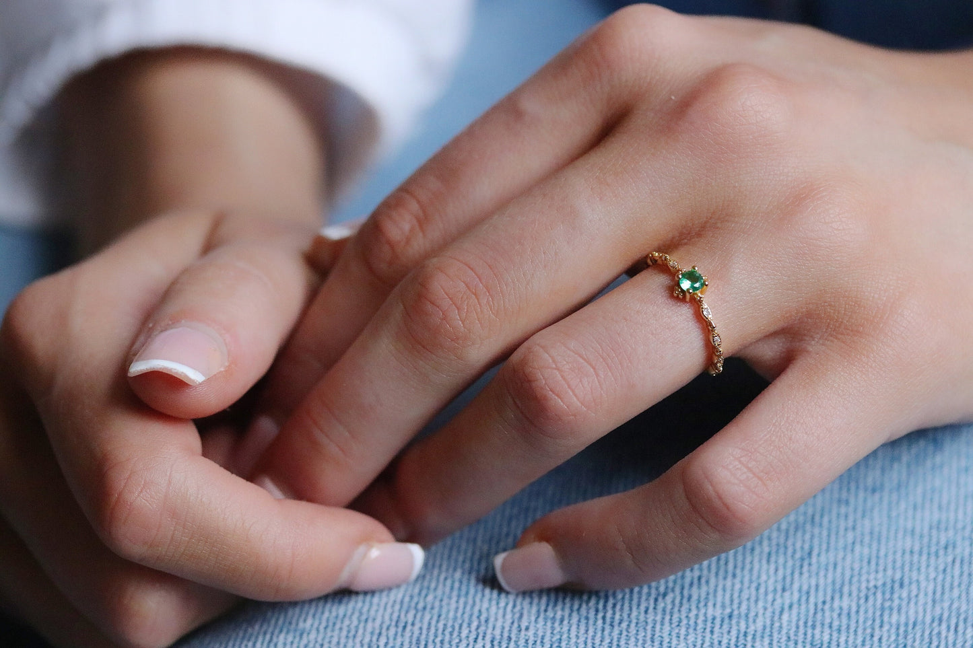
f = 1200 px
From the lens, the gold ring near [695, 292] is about 16.3 centimeters away.
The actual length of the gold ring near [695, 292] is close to 1.8 centimeters.
